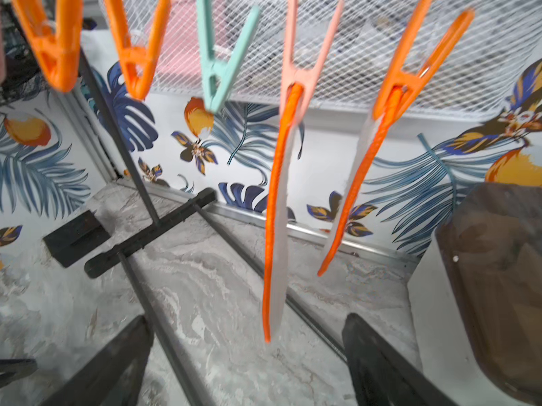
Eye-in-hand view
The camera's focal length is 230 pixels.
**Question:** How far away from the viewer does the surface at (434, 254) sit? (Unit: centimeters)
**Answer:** Approximately 33.1cm.

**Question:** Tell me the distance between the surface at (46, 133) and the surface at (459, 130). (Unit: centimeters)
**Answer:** Roughly 83.1cm in a straight line.

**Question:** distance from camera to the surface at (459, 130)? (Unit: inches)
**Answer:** The depth is 12.9in.

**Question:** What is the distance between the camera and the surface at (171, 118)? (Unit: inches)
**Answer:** Somewhere near 19.1in.

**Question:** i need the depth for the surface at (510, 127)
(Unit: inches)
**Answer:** Roughly 12.2in.

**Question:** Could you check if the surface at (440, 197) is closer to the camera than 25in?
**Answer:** Yes.

